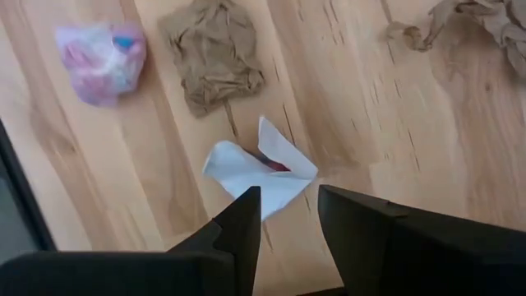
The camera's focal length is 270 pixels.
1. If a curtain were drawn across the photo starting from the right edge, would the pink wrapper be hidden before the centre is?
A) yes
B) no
B) no
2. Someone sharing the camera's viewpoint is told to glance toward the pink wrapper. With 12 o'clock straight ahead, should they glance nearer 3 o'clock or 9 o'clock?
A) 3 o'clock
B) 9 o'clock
B) 9 o'clock
